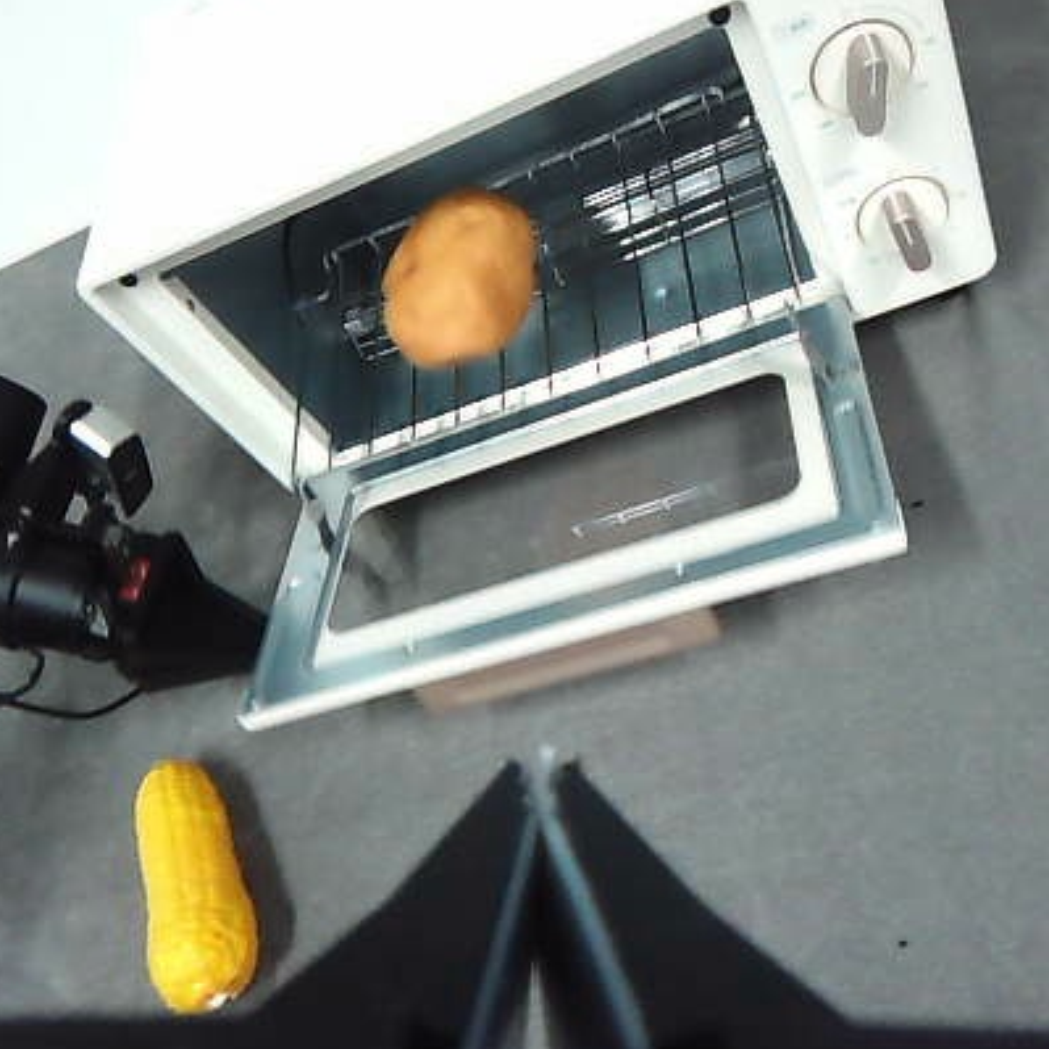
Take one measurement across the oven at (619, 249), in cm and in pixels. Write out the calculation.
Physical size ≈ 35.8 cm
Edges: (155, 364), (974, 162)
Size in the image = √((974 - 155)² + (364 - 162)²) = 844 px
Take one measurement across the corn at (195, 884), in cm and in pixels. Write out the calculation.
Physical size ≈ 4.1 cm
Edges: (146, 889), (241, 880)
Size in the image = √((241 - 146)² + (889 - 880)²) = 95 px
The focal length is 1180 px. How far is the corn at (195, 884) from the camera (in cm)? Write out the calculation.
Distance from the camera = focal length × physical size / size in the image = 1180 × 4.1 / 95 = 50.9 cm
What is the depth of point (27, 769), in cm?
65.4
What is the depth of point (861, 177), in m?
0.473
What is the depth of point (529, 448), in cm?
57.0
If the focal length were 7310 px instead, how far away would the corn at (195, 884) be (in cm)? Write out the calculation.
Distance from the camera = focal length × physical size / size in the image = 7310 × 4.1 / 95 = 315.5 cm
